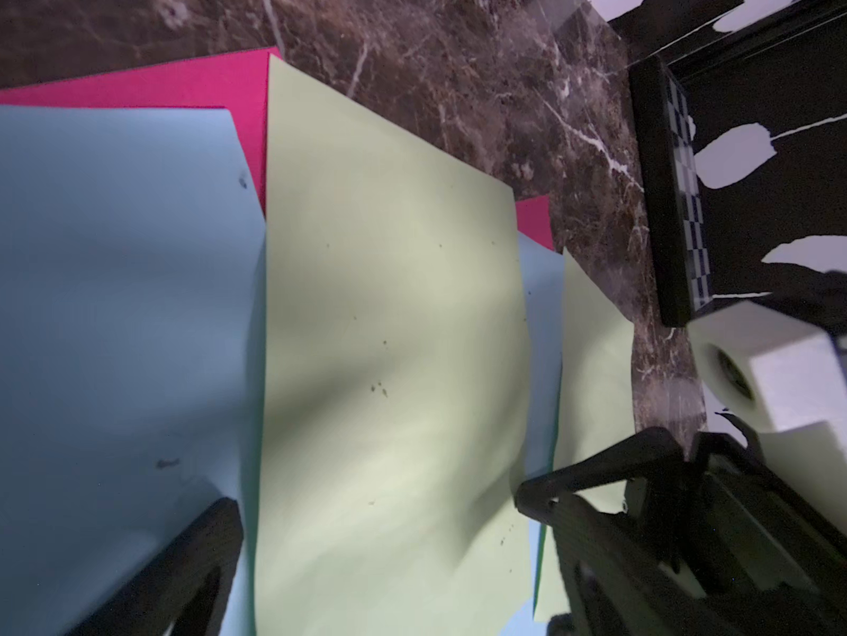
### Distance the end effector must still advance to draw even with the light blue sheet near (79,226)? No need to be exact.
Moving straight along its axis, the tool tip reaches the level of the light blue sheet near (79,226) after 2cm.

### Is the light blue sheet near (79,226) higher or lower than the gripper's aim point in the wrist camera, and by what distance? No need to be exact.
In end-effector coordinates, the vertical delta from the gripper's pointing axis to the light blue sheet near (79,226) is 7cm up.

### how far is the light blue sheet near (79,226) off the gripper centerline, left or right? No need to be exact.
The lateral shift required before the jaws line up with the light blue sheet near (79,226) is 7cm to the left.

